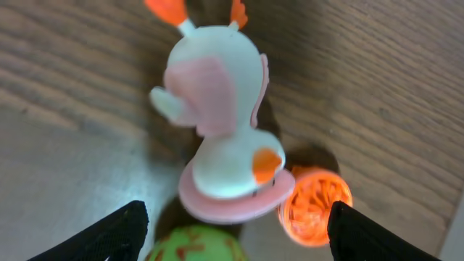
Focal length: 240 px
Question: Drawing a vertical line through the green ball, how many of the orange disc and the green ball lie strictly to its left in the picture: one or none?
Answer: none

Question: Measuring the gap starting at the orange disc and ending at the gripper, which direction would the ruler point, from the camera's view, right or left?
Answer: left

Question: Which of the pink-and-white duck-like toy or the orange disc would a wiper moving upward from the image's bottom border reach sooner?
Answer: the orange disc

